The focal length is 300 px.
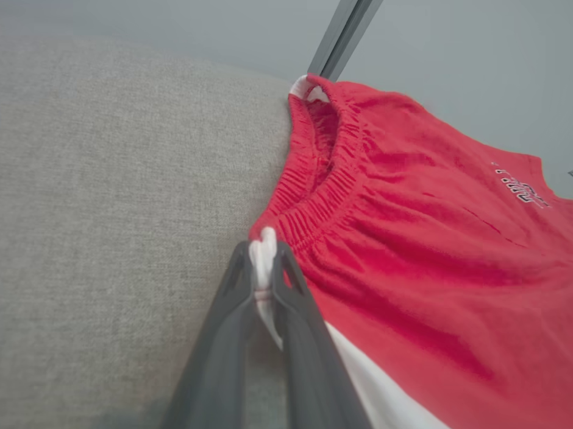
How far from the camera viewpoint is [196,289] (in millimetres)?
109

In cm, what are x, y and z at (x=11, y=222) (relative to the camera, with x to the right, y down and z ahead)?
(-9.7, 0.3, 9.7)

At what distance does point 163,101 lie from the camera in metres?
0.174

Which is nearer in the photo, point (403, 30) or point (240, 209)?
point (240, 209)

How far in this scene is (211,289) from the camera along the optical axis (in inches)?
4.40

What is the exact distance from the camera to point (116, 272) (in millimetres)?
102

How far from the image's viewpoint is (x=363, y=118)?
213 mm

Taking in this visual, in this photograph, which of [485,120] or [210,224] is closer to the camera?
[210,224]

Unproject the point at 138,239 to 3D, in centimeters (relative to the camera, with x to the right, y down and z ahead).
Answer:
(-5.7, 1.0, 11.2)

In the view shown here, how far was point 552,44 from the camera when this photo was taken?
588mm

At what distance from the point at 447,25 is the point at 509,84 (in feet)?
0.798

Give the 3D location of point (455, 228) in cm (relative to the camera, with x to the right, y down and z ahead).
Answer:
(9.5, 0.8, 17.5)

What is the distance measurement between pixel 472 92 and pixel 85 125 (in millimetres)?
751

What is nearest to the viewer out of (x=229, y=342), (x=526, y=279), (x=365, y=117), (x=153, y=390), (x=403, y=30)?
(x=229, y=342)

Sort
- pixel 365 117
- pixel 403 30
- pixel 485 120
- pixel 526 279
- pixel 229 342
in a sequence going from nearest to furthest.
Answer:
pixel 229 342, pixel 526 279, pixel 365 117, pixel 403 30, pixel 485 120

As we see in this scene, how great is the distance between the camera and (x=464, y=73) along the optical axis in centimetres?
61.4

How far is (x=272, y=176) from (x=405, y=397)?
11.3cm

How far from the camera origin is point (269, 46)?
483mm

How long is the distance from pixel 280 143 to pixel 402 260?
99 millimetres

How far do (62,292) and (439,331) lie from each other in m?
0.140

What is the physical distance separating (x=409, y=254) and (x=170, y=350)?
0.114 metres

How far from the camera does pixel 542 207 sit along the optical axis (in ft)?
0.866

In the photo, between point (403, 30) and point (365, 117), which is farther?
point (403, 30)
